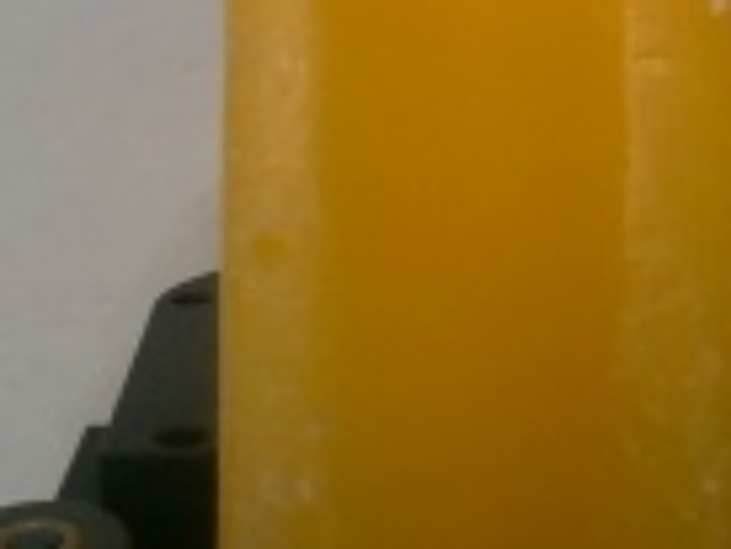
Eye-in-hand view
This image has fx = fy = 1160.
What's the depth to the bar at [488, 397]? 0.070 m
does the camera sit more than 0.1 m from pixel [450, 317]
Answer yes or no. no
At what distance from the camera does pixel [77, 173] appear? 0.132 m
